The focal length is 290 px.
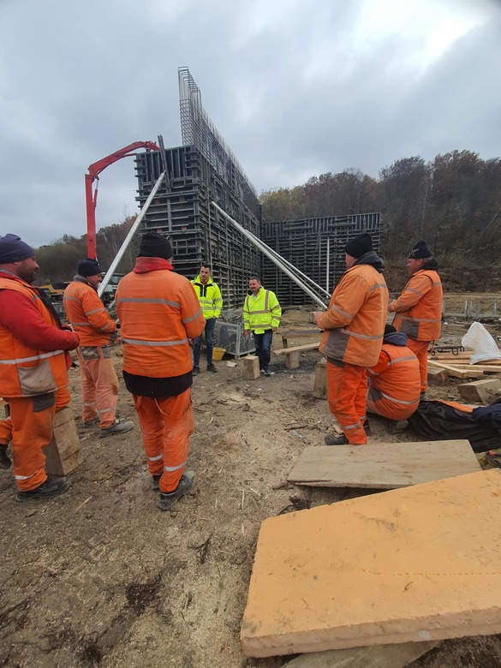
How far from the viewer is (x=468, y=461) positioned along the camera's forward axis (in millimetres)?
2361

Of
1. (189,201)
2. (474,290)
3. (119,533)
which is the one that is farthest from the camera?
(474,290)

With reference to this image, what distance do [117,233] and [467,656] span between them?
149 feet

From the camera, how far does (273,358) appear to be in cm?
746

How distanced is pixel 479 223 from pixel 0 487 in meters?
36.8

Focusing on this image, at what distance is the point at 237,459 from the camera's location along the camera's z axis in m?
3.04

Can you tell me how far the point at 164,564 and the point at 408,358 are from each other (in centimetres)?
287

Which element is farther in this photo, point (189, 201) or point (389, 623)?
point (189, 201)

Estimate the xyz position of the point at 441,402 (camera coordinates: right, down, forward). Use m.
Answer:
(2.21, 0.79, 3.41)

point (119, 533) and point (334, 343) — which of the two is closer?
point (119, 533)

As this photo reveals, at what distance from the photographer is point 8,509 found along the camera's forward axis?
245 cm

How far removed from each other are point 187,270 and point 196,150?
12.5ft

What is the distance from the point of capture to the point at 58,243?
39250 mm

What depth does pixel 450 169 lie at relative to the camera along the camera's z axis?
30.8 meters

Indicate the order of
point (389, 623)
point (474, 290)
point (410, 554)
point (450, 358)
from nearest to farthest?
point (389, 623), point (410, 554), point (450, 358), point (474, 290)

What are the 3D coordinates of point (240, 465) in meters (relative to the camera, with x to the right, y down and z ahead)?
(-0.10, 1.31, 2.94)

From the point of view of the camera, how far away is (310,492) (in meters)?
2.51

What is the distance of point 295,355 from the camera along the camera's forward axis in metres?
6.48

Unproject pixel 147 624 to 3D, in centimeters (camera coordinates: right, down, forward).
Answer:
(-54, 153, 155)

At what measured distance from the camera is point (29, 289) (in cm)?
238

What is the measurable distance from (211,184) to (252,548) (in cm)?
1118

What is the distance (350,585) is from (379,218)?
18.7 m

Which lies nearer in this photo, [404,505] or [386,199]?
[404,505]
